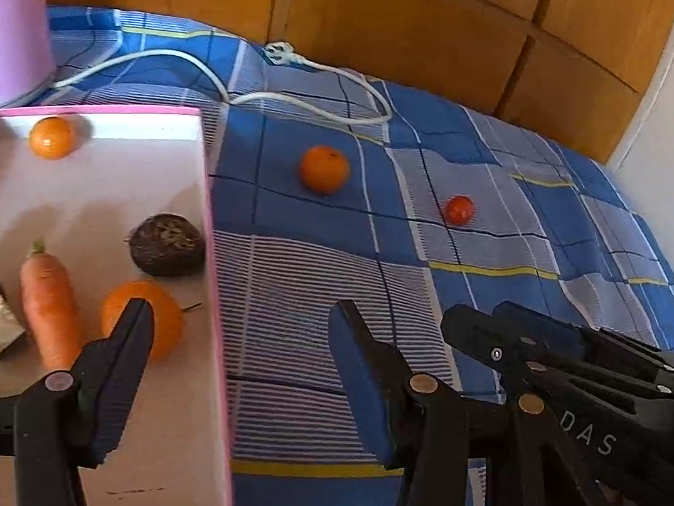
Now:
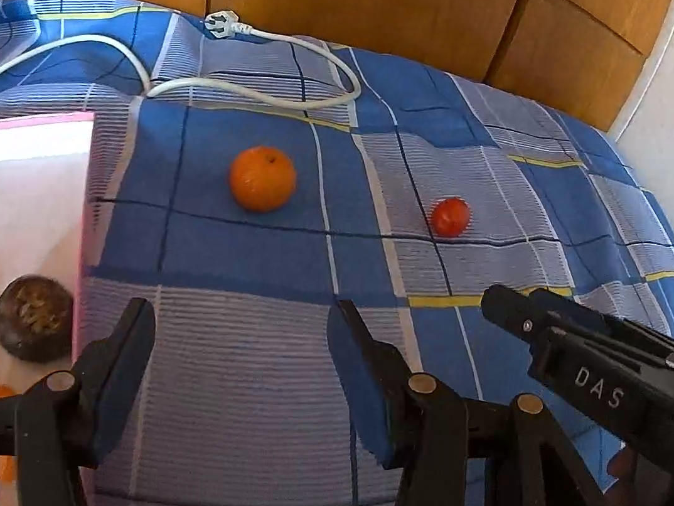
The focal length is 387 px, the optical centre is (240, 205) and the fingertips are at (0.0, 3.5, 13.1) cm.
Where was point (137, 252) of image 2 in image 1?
[235, 211]
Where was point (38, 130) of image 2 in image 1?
[151, 117]
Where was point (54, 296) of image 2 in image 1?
[187, 227]
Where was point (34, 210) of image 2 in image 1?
[154, 173]
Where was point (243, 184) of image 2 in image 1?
[311, 171]
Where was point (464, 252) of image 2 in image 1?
[470, 237]
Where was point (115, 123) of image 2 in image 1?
[207, 121]
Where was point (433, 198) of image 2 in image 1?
[446, 197]
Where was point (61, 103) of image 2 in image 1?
[161, 100]
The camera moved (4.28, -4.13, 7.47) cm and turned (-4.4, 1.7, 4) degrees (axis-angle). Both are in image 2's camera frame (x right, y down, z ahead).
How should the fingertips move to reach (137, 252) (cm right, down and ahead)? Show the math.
In image 1: (235, 211)
Lens distortion: small
With the camera's turn undone = (235, 211) rotated by (4.4, -1.7, -4) degrees = (223, 182)
Disparity in x = 223 - 137 = 86 px
Pixels from centre = 223 - 240 = -17 px
Depth = (focal length * move right - pixels from centre * move ahead) / disparity = (387 * 4.28 - (-17) * 7.47) / 86 = (1656.36 - (-126.99)) / 86 = 1783.35 / 86 = 20.7 cm
Right of the camera ≈ -5.7 cm
Down from the camera ≈ 2.6 cm
Offset = (right, down, depth) - fingertips = (-5.7, 2.6, 20.7) - (0.0, 3.5, 13.1) = (-5.7, -0.9, 7.6) cm
Between the fingers? no
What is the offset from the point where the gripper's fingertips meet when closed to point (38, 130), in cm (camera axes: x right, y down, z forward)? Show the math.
In image 1: (151, 117)
Lens distortion: too large to triangulate
Depth ≈ 21.8 cm
Right of the camera ≈ -12.8 cm
Down from the camera ≈ -4.7 cm
Offset = (right, down, depth) - fingertips = (-12.8, -4.7, 21.8) - (0.0, 3.5, 13.1) = (-12.8, -8.2, 8.7) cm
Between the fingers? no
